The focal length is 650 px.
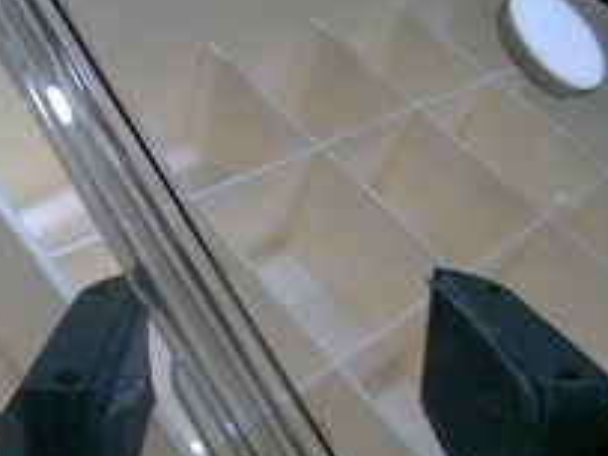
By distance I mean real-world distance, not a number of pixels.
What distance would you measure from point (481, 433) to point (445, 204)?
0.187 meters

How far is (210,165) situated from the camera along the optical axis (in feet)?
0.852

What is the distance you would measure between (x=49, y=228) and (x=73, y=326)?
0.149 metres

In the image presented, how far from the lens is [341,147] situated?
0.774ft

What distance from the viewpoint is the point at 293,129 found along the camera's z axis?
0.745ft

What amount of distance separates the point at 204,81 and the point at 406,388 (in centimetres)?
13.5

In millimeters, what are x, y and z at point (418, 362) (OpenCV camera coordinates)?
(38, 46, 222)

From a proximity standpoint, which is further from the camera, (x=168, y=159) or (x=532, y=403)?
(x=168, y=159)

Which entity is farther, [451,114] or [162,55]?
[451,114]

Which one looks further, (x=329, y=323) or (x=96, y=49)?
(x=329, y=323)

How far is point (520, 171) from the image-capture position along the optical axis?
298mm

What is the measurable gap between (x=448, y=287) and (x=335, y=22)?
8.91 inches

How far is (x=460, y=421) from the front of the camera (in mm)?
85

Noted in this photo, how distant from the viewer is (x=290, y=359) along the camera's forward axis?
17.2 cm

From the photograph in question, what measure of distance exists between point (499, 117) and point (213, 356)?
0.798ft

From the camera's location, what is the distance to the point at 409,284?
215 millimetres

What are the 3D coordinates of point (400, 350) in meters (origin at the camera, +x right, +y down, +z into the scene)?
(0.032, 0.042, 0.222)

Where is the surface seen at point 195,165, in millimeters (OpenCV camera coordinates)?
(-44, -25, 260)

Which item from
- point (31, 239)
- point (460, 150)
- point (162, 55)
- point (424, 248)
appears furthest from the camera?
point (460, 150)

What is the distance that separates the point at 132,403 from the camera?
0.265ft

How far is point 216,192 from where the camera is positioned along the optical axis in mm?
195

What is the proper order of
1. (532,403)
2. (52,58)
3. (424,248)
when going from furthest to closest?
(424,248)
(52,58)
(532,403)

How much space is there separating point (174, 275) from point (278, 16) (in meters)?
0.201
